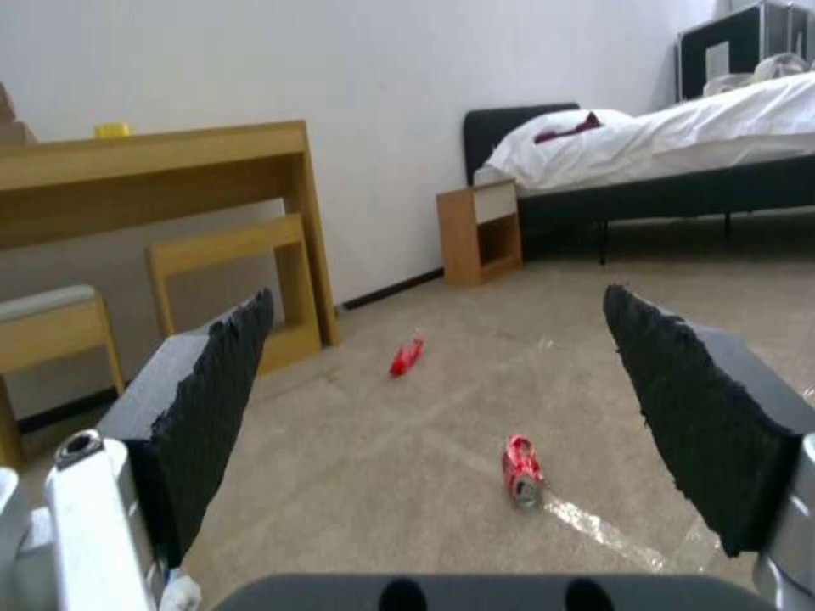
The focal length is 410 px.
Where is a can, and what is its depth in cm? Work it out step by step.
Position in the image: (520, 470)
Edges: (503, 473), (540, 467)
Size in the image = √((540 - 503)² + (473 - 467)²) = 37 px
Physical size ≈ 7.1 cm
Distance from the camera = focal length × physical size / size in the image = 410 × 7.1 / 37 = 78.7 cm
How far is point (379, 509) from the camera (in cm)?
85.0
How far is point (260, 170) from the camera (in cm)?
195.5
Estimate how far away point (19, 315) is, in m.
1.307
